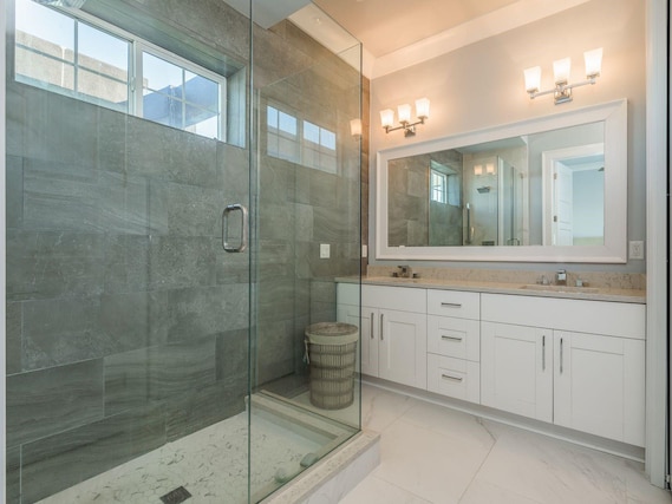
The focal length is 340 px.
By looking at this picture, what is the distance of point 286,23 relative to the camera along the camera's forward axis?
238cm

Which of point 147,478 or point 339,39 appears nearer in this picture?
point 147,478

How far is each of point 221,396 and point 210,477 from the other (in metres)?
0.50

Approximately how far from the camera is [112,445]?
1565 mm

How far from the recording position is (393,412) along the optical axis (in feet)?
7.36

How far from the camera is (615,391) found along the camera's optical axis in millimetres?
1706

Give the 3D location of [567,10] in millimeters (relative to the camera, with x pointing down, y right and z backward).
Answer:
(-1619, 1549, -2255)

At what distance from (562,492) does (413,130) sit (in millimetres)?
2598

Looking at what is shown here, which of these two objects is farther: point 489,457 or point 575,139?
point 575,139

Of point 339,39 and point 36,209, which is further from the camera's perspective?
point 339,39

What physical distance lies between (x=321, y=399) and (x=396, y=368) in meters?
0.70

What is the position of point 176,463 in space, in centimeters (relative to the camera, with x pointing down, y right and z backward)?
(102, -77, -164)

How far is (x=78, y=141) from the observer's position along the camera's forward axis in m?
1.47

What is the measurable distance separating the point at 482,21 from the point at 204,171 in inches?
92.2

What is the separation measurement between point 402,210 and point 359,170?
86 cm

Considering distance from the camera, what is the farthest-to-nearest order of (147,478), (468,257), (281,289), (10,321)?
1. (468,257)
2. (281,289)
3. (147,478)
4. (10,321)

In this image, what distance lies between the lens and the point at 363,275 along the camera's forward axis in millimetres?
3153

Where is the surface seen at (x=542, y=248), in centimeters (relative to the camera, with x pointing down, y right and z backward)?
(-2, 143, -233)

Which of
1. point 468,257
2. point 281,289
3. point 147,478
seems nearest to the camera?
point 147,478

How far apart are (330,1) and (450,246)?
2.02 meters

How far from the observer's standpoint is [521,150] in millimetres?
2436

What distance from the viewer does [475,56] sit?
2.63m

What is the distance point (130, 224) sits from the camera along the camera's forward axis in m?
1.64
